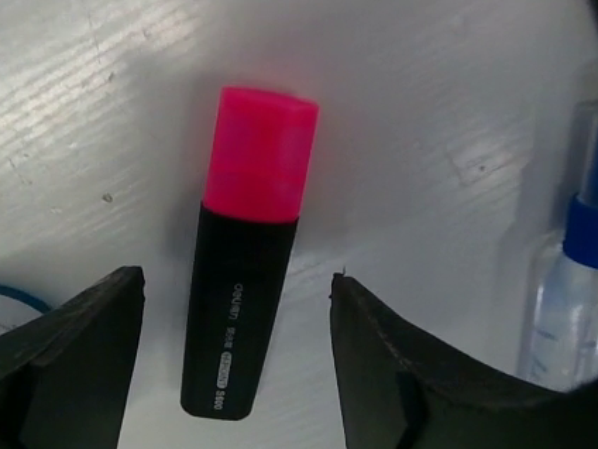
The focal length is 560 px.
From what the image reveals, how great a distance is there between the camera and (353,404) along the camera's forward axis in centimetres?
11.4

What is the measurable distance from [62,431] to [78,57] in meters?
0.097

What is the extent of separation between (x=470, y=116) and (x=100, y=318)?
4.43 inches

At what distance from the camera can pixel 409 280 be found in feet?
0.583

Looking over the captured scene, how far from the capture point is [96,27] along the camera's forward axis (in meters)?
0.140

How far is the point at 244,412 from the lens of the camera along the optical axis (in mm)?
179

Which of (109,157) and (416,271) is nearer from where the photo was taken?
(109,157)

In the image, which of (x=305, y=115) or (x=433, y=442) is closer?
(x=433, y=442)

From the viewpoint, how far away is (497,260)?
0.584 feet

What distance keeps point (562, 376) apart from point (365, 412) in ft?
0.315

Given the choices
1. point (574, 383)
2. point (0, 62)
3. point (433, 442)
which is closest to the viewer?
point (433, 442)

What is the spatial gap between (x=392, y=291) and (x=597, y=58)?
8.7 centimetres

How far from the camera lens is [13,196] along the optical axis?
15.4 centimetres

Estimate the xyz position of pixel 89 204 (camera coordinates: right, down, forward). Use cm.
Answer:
(-6.1, -0.6, 15.7)

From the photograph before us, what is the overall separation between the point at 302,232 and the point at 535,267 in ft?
0.242

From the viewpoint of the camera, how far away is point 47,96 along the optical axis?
5.70 inches

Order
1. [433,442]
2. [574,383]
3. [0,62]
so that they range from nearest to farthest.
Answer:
[433,442]
[0,62]
[574,383]

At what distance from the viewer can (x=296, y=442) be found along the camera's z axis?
0.199m

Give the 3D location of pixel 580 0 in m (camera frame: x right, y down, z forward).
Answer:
(0.074, -0.059, 0.150)

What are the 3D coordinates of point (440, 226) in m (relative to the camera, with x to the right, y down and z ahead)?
(0.043, 0.001, 0.172)

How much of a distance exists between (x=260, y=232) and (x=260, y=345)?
39mm

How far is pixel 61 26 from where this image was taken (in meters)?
0.139
